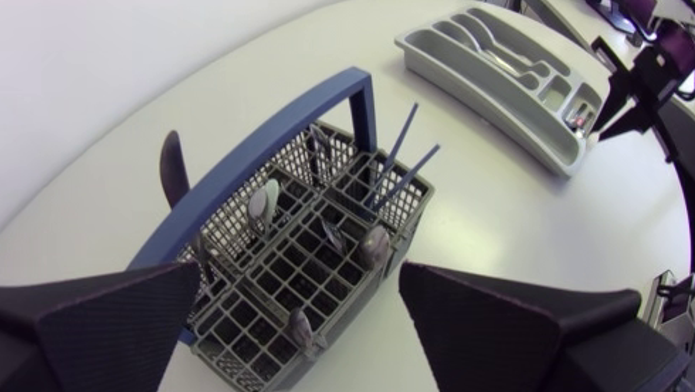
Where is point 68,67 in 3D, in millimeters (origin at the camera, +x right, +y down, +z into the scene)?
(-473, -228, 367)

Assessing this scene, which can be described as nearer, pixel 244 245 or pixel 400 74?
pixel 244 245

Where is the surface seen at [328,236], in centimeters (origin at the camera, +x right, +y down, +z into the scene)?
(-1.4, 3.1, 24.2)

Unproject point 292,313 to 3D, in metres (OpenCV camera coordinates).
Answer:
(-0.032, 0.072, 0.185)

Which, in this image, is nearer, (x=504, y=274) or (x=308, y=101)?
(x=308, y=101)

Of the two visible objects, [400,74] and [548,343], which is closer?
[548,343]

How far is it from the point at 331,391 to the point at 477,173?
1.063ft

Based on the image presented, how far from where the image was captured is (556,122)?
42.2 cm

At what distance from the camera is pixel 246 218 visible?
0.246m

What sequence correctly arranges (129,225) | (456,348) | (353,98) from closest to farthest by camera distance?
(456,348)
(353,98)
(129,225)

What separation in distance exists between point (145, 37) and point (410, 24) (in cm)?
55.0

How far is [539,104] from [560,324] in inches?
19.83

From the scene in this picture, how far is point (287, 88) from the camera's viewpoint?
1.708ft

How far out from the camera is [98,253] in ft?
1.171

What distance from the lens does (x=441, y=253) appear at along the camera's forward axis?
360 millimetres

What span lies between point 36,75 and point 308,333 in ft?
1.935

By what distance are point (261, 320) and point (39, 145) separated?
57.1cm

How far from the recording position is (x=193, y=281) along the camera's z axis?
0.092 metres

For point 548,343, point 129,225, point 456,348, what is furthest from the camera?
point 129,225

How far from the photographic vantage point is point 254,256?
232 mm

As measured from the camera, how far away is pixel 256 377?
0.616 feet

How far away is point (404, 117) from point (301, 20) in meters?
0.388

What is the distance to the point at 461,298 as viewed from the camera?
0.237 ft
